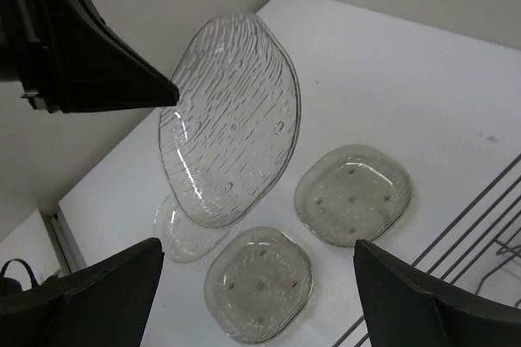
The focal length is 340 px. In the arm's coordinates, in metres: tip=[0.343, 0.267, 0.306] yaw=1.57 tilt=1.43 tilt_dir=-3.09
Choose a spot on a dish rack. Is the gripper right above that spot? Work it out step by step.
Dish rack: pixel (480, 254)
Where the gripper would land: (357, 343)
Gap right in the picture ≈ 0.146 m
Gap up in the picture ≈ 0.082 m
Picture right, in the arm's axes = (cos(yaw), sin(yaw)) = (cos(1.57), sin(1.57)) = (0.001, 1.000)
Picture up, in the arm's axes = (-sin(yaw), cos(yaw)) = (-1.000, 0.001)
Move = gap right × picture right + gap up × picture up = 0.146 × (0.001, 1.000) + 0.082 × (-1.000, 0.001) = (-0.082, 0.146) m
Goal = tip + move = (0.343, 0.267) + (-0.082, 0.146) = (0.261, 0.413) m
Length of the move = √((-0.082)² + 0.146²) = 0.167 m
Lined up (within 0.02 m)? 0.167 ≥ 0.02, so no
